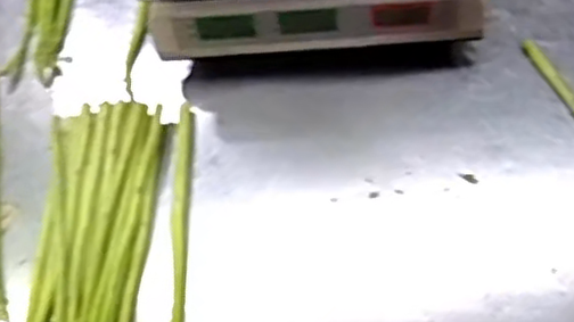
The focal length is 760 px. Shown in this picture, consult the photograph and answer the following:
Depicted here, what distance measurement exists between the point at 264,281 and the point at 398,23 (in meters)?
0.281

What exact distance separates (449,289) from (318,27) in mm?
291

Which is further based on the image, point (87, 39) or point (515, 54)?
point (87, 39)

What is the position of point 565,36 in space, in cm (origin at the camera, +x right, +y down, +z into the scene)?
(29.9, -13.4, 79.8)

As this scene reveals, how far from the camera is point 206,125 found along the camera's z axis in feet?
2.630

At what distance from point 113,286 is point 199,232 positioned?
0.092 metres

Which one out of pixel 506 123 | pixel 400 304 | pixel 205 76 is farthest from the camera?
pixel 205 76

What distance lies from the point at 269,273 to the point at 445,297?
0.165 meters

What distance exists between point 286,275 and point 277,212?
0.066m

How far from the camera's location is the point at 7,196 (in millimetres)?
796

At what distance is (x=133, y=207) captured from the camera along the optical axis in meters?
0.746

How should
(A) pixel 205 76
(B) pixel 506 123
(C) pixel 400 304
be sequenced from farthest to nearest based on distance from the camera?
(A) pixel 205 76 → (B) pixel 506 123 → (C) pixel 400 304

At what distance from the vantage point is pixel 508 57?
791mm

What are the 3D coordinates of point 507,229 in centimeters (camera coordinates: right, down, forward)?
(20.6, 6.4, 69.2)

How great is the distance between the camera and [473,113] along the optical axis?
2.484ft

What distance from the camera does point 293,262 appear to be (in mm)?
714

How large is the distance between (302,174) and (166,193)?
134 mm

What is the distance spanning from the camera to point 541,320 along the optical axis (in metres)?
0.646

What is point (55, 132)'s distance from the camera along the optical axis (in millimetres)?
822

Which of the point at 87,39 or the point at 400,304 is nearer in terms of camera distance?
the point at 400,304

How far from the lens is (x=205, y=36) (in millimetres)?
777

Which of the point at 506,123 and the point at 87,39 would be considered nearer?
the point at 506,123

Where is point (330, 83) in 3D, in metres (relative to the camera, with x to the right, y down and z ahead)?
(0.047, -0.083, 0.818)
